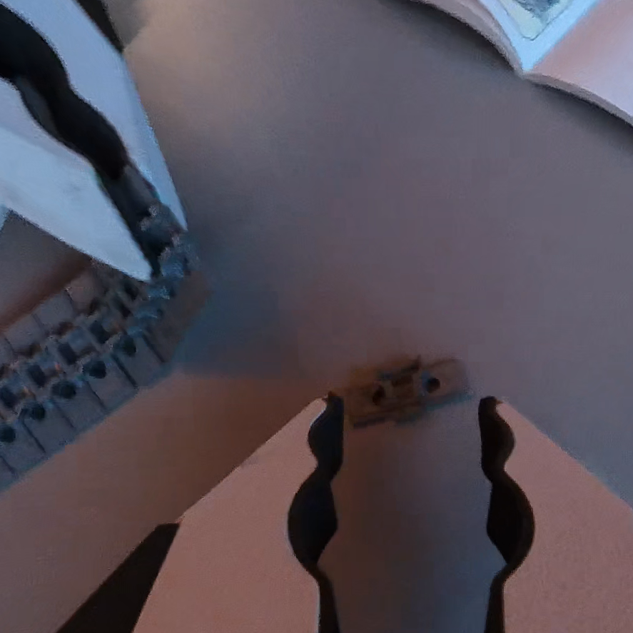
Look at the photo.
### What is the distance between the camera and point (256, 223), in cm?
approximately 22.3 cm

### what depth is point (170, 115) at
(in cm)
approximately 25.8 cm

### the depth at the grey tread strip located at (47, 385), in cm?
approximately 20.3 cm

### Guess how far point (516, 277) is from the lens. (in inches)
approximately 7.1 in

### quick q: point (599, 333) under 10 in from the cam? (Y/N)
Y

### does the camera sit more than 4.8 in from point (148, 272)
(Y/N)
Y

